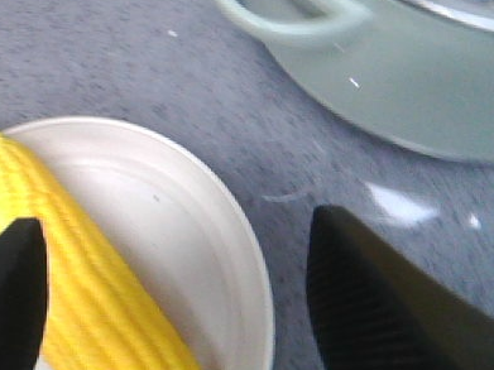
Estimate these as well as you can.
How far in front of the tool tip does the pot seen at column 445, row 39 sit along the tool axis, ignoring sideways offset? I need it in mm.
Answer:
About 106 mm
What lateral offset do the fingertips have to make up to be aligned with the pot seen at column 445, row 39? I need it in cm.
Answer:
9.4 cm right
